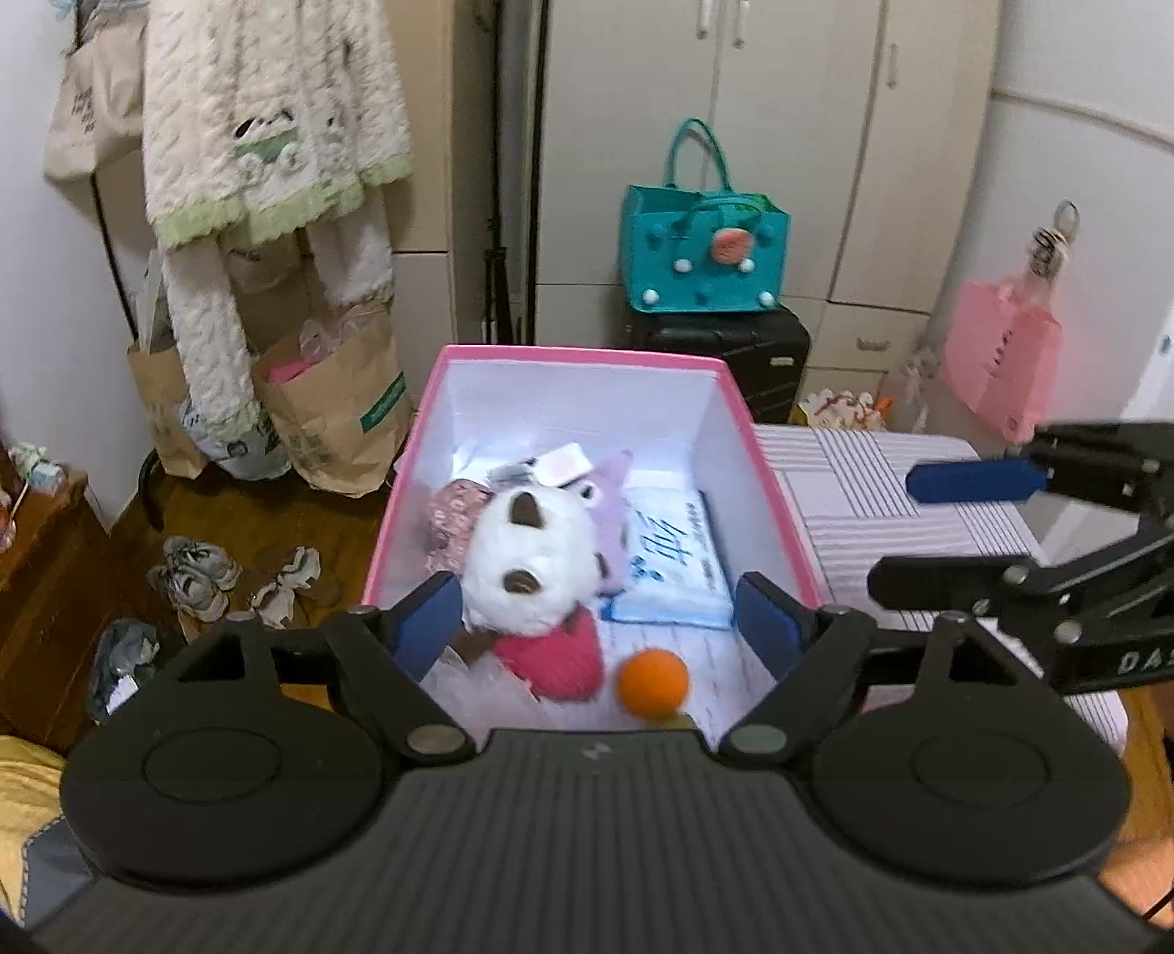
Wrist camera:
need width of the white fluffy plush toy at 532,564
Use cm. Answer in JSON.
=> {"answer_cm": 7.1}
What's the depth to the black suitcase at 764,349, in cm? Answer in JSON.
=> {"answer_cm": 98.6}
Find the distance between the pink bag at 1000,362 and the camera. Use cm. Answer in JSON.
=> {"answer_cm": 89.8}
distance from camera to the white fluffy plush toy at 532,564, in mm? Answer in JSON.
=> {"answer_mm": 262}
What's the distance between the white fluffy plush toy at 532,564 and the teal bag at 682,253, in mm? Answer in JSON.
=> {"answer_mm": 775}
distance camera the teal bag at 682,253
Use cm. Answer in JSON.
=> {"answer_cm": 89.9}
